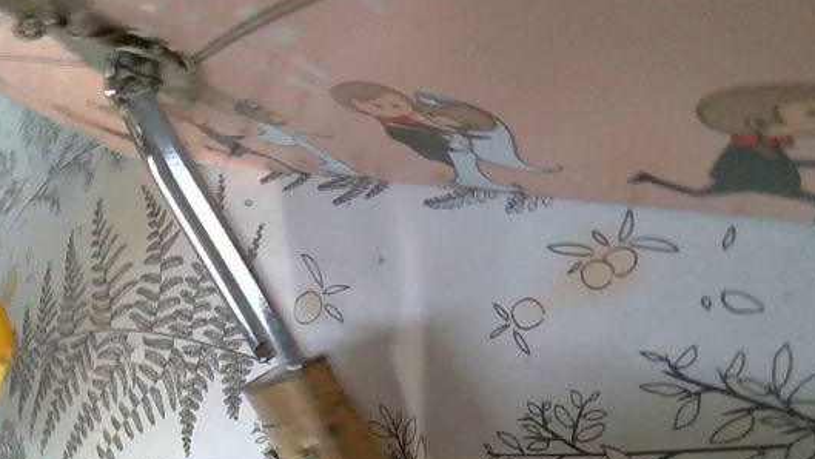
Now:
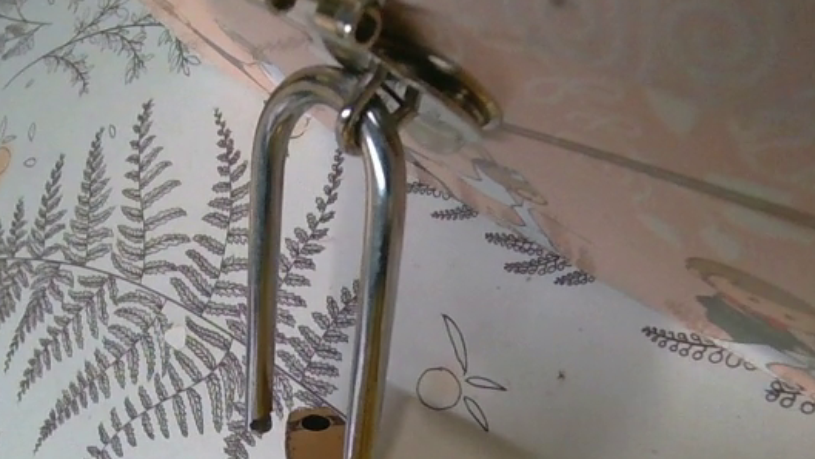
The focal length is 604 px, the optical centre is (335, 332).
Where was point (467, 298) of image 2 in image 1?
[314, 235]
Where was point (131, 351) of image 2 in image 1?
[111, 380]
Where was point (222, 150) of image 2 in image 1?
[149, 209]
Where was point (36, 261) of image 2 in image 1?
[41, 346]
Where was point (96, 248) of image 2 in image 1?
[79, 317]
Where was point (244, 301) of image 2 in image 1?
[177, 307]
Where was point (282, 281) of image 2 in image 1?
[199, 281]
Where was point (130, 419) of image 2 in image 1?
[116, 431]
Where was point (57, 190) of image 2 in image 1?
[49, 288]
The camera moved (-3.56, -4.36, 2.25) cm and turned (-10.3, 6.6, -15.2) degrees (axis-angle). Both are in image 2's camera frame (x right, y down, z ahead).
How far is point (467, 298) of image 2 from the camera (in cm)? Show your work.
In image 1: (314, 235)
Lens distortion: small
Corrected for the turn = (314, 235) rotated by (10.3, -6.6, 15.2) degrees = (284, 107)
Parallax in y = 107 − 298 = -191 px
Pixels from centre = 107 − 332 = -225 px
Depth = (focal length × move down − pixels from centre × move ahead) ÷ parallax = (604 × (-4.36) − (-225) × 2.25) ÷ (-191) = (-2633.44 − (-506.25)) ÷ (-191) = -2127.19 ÷ (-191) = 11.1 cm
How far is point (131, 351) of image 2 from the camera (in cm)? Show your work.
In image 1: (111, 380)
Lens distortion: small
Corrected for the turn = (111, 380) rotated by (10.3, -6.6, 15.2) degrees = (35, 198)
Parallax in y = 198 − 351 = -153 px
Pixels from centre = 198 − 332 = -134 px
Depth = (focal length × move down − pixels from centre × move ahead) ÷ parallax = (604 × (-4.36) − (-134) × 2.25) ÷ (-153) = (-2633.44 − (-301.5)) ÷ (-153) = -2331.94 ÷ (-153) = 15.2 cm
